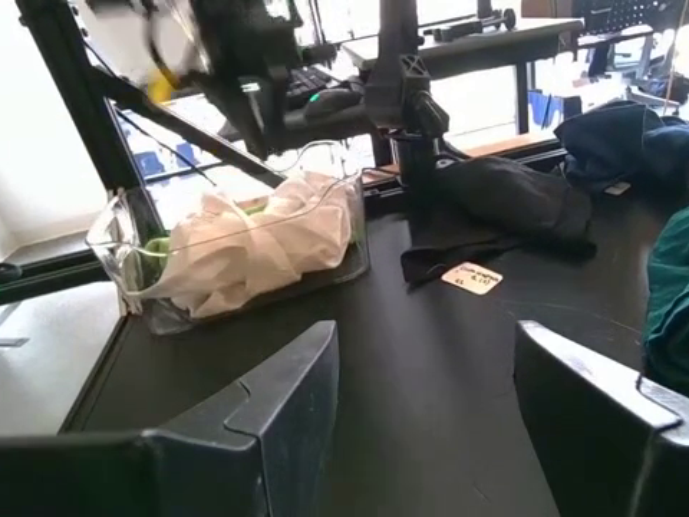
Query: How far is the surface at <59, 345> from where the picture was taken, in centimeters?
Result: The depth is 232.2 centimeters.
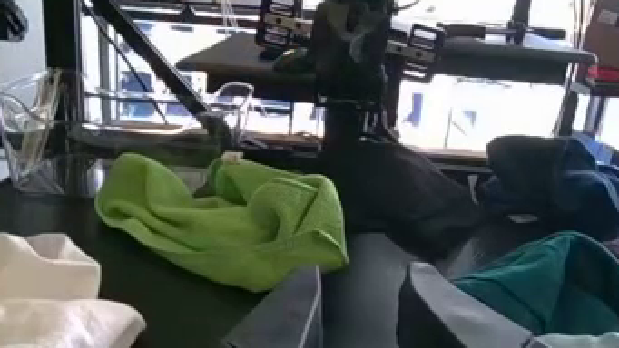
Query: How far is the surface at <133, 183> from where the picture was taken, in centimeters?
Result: The depth is 56.4 centimeters.
